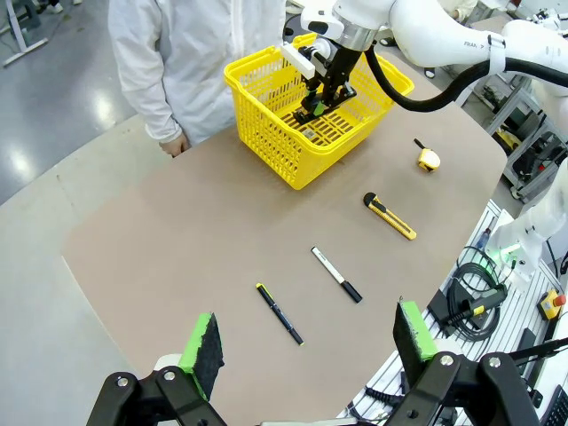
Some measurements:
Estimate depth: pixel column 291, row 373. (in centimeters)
It's about 50.9cm away.
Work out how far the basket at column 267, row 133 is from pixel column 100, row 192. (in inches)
roughly 53.9in
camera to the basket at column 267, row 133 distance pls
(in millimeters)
About 575mm from the camera.
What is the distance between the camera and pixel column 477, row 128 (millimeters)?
Estimated at 930mm.
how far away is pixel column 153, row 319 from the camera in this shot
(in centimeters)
Roughly 50.9cm from the viewpoint.
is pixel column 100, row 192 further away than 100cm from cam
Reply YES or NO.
YES
